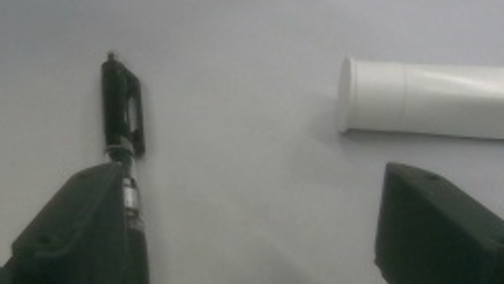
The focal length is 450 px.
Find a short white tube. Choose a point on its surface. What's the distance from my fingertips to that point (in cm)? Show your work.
Where the fingertips would meet: at (248, 190), depth ~ 11.2 cm
Short white tube: at (480, 102), depth ~ 14.9 cm
Forward = object depth - fingertip depth = 14.9 - 11.2 = 3.7 cm
Right of the fingertips ~ 8.0 cm
Down from the fingertips ~ -2.7 cm
Distance = sqrt(forward**2 + right**2 + down**2) = sqrt(3.7**2 + 8.0**2 + (-2.7)**2) = 9.2 cm
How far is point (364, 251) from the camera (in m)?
0.139
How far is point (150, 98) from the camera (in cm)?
19.0
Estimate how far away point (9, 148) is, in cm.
17.8
